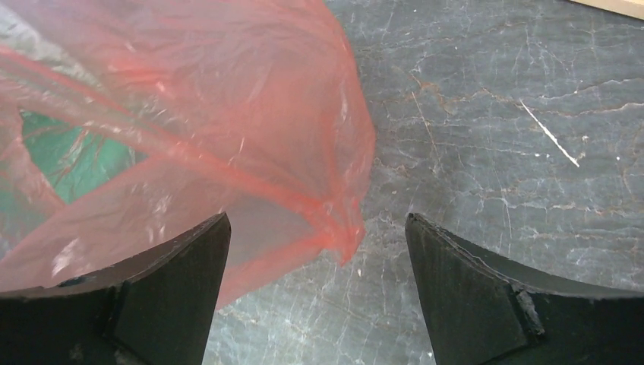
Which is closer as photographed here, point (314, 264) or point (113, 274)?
point (113, 274)

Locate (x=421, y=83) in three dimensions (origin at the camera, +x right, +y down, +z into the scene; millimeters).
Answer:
(94, -94, 306)

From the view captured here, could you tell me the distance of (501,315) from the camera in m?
0.071

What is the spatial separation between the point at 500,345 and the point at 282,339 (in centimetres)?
24.7

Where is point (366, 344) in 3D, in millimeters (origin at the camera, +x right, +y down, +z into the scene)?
(37, 128, 262)

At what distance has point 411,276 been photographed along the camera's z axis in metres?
0.264

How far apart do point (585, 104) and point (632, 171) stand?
0.059 meters

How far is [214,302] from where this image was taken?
0.127m

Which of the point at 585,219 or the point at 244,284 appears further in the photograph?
the point at 244,284

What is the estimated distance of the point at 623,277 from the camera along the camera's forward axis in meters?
0.219

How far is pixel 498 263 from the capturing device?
87 millimetres

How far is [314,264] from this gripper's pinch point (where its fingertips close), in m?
0.155

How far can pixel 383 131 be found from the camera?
30.6 cm

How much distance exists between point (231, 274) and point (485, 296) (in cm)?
27.2

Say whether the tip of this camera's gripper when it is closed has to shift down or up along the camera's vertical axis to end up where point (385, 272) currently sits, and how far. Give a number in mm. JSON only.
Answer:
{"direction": "down", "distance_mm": 57}

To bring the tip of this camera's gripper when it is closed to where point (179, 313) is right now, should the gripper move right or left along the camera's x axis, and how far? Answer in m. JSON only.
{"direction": "left", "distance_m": 0.040}

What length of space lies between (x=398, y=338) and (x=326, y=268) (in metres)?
0.079

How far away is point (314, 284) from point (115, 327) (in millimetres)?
233

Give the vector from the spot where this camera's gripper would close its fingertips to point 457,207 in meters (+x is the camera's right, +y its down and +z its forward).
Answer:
(0.113, 0.003, 0.116)

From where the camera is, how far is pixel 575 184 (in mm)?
242

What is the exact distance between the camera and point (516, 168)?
0.259 m

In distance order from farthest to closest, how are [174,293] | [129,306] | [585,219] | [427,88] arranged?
[427,88], [585,219], [174,293], [129,306]

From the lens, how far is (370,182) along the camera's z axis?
297 mm

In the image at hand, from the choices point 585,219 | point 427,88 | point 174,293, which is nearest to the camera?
point 174,293

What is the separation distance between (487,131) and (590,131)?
7.1 centimetres

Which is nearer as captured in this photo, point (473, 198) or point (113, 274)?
point (113, 274)

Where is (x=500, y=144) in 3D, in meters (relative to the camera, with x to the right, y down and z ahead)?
(0.148, -0.032, 0.268)
